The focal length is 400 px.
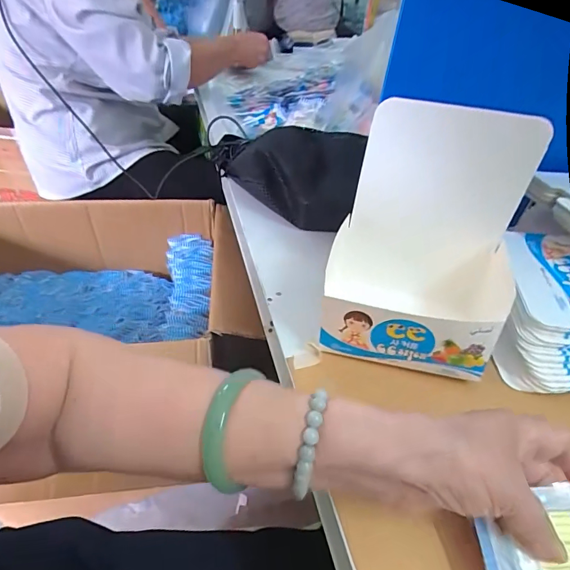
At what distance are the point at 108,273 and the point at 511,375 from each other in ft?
2.43

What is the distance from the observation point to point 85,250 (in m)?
0.80

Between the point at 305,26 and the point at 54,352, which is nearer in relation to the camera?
the point at 54,352

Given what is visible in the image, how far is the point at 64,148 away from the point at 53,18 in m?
0.24

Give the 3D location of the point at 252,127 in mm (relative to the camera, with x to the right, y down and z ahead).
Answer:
(-59, -288, 735)

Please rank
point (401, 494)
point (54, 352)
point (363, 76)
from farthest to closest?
1. point (363, 76)
2. point (54, 352)
3. point (401, 494)

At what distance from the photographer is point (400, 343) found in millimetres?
333

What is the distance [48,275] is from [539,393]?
850mm

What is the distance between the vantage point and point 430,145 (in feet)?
1.10

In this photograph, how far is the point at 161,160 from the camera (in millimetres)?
938

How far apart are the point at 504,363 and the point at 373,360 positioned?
11.4cm

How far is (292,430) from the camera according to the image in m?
0.24

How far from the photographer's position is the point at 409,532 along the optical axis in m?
0.26

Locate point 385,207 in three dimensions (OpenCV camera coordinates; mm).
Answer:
(96, -73, 381)

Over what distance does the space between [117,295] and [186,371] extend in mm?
599

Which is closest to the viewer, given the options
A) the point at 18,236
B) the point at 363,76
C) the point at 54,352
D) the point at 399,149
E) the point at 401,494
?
the point at 401,494

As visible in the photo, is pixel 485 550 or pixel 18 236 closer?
pixel 485 550

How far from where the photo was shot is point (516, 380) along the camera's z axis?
0.35 meters

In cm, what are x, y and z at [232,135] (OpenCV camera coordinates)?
(-8.4, -23.9, 64.3)

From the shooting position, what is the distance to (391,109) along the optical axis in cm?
31.4

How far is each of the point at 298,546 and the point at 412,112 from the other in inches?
17.98

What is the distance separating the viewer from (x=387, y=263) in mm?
409

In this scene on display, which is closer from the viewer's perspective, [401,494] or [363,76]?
[401,494]
